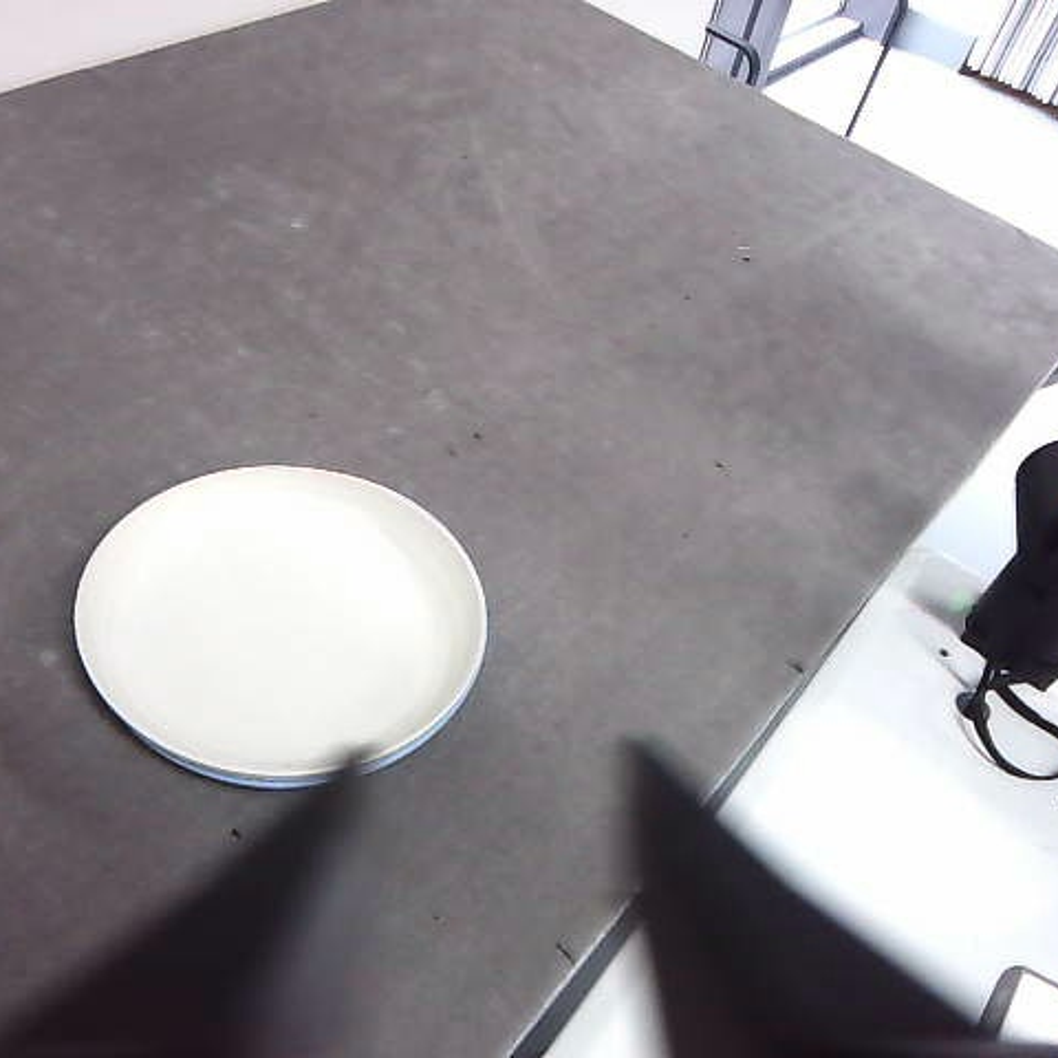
the white plate real width: 0.210 metres.
